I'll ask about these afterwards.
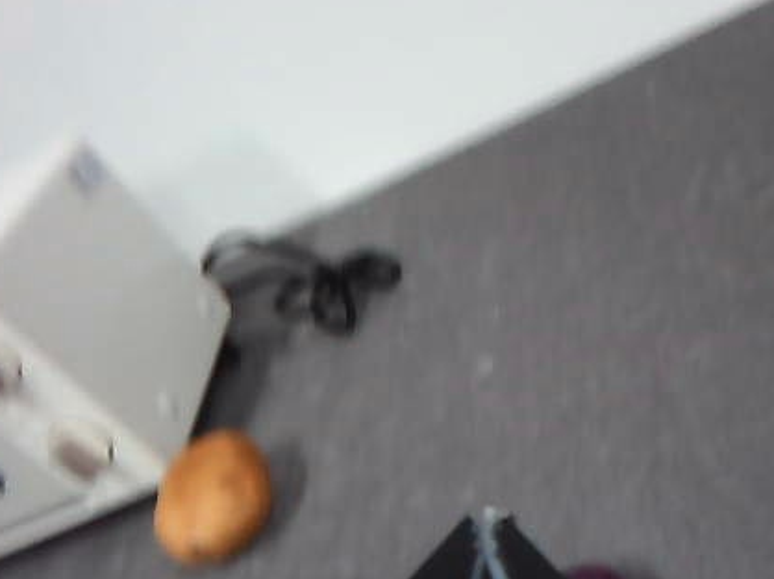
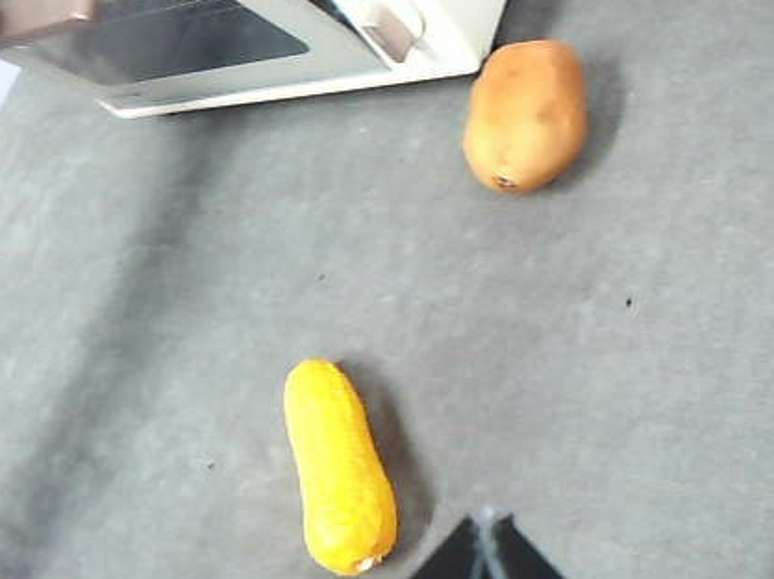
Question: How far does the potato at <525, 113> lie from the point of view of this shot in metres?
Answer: 0.430 m

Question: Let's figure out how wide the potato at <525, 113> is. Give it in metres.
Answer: 0.064 m

